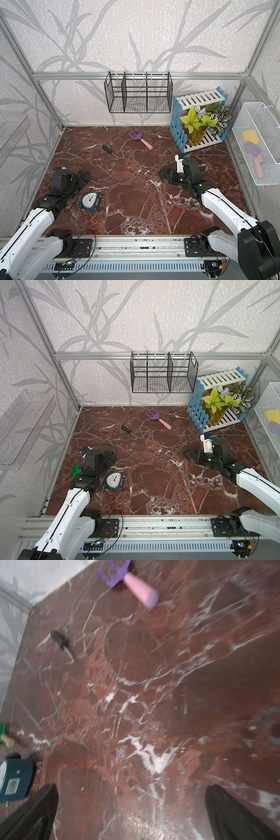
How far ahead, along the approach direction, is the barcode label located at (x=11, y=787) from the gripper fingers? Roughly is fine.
0.16 meters
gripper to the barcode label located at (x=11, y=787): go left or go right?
left
